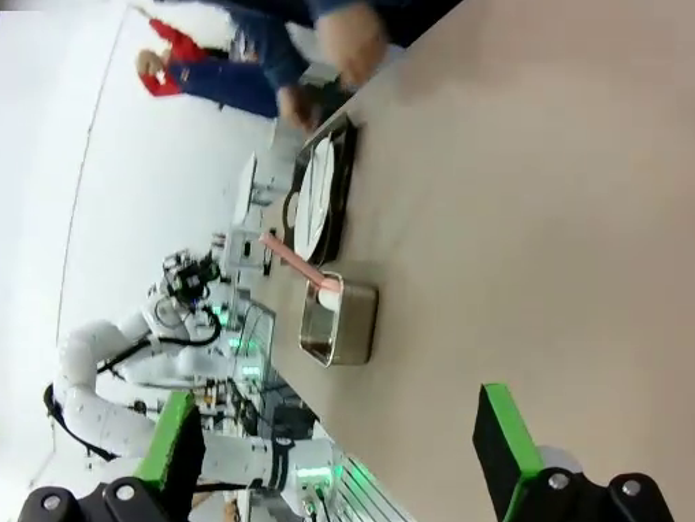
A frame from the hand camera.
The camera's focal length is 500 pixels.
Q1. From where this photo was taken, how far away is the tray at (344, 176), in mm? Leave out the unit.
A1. 883

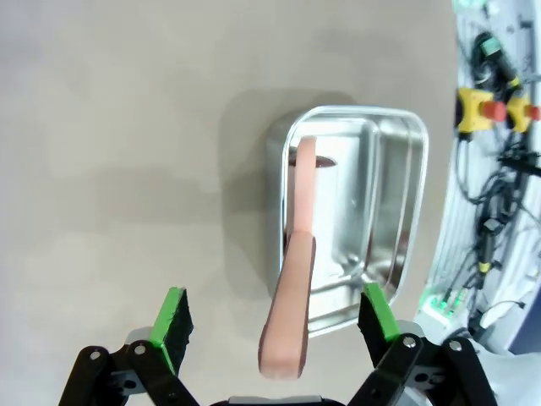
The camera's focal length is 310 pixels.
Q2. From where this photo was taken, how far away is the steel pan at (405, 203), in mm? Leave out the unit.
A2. 251

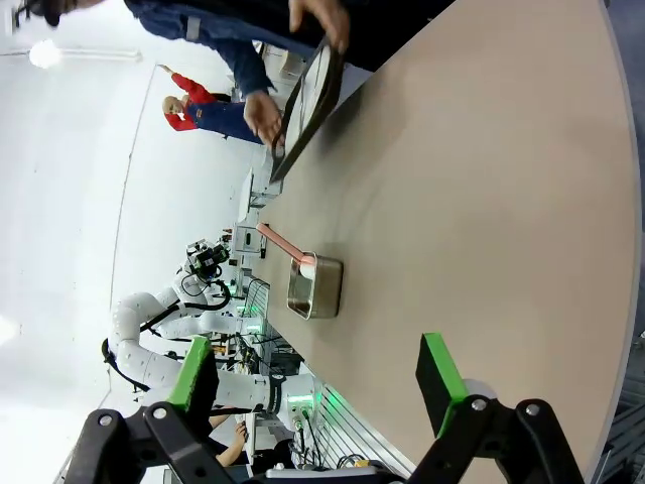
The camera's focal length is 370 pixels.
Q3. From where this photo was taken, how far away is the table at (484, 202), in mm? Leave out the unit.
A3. 343

